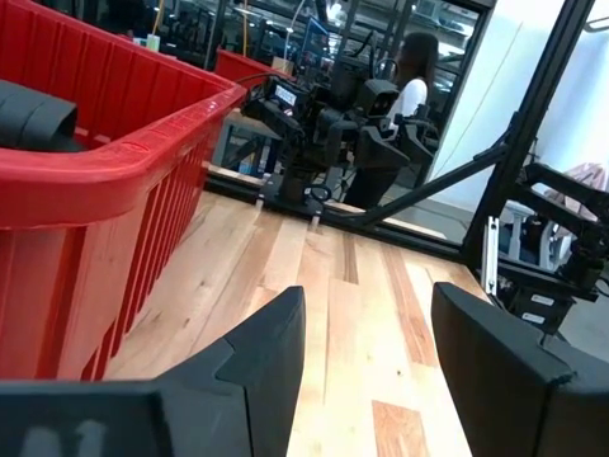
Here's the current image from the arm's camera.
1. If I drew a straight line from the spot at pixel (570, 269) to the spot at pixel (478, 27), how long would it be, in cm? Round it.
around 517 cm
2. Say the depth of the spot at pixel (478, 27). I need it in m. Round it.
around 5.00 m
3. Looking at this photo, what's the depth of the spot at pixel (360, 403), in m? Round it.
around 0.37 m
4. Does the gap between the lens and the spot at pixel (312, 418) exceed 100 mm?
yes
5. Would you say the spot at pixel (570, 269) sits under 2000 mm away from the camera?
yes
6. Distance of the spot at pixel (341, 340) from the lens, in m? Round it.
around 0.45 m
